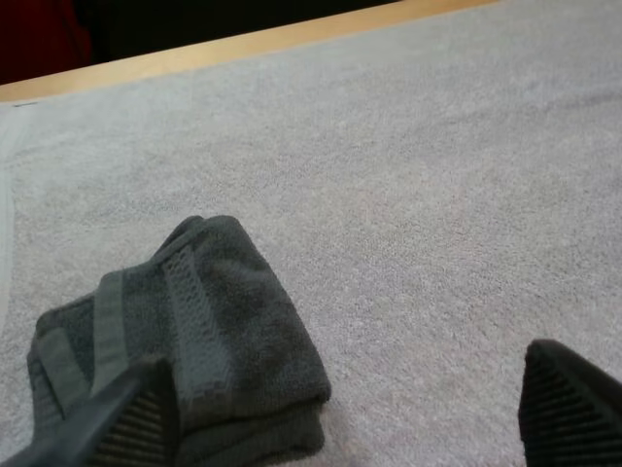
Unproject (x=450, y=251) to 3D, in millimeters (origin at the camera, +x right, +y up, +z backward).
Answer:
(89, -5, -414)

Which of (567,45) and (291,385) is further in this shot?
(567,45)

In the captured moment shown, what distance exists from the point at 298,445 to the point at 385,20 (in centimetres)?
50.9

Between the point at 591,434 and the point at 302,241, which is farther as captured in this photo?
the point at 302,241

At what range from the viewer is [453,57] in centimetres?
58.9

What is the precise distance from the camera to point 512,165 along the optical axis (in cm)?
47.2

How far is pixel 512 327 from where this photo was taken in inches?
14.00

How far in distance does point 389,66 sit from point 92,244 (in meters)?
0.33

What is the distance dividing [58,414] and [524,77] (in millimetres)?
472

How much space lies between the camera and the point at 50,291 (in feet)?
1.42

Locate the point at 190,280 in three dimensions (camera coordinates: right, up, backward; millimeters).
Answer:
(-82, -23, -366)

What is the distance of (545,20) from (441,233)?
32.4cm

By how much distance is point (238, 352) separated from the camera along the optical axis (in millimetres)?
328

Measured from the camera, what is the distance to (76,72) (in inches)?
25.79

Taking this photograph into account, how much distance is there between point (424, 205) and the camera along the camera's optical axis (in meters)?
0.45

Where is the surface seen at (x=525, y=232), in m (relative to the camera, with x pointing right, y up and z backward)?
(0.141, 0.008, -0.417)

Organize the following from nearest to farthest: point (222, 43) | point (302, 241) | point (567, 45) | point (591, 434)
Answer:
point (591, 434), point (302, 241), point (567, 45), point (222, 43)

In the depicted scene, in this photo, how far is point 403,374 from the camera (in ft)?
1.12

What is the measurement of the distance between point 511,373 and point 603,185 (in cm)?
18.9

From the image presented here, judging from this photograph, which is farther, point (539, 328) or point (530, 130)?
point (530, 130)

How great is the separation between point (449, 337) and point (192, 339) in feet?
0.49

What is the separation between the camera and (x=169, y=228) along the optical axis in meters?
0.47

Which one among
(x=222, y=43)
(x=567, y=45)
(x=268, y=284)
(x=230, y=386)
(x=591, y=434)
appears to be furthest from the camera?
(x=222, y=43)
